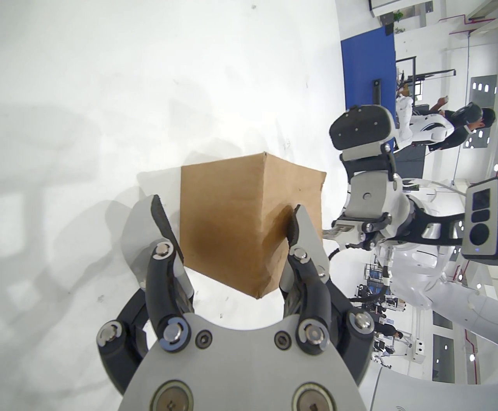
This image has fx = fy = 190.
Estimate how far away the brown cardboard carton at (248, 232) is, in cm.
11.2
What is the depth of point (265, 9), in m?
0.211
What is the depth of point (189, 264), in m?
0.144
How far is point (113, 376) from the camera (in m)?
0.057
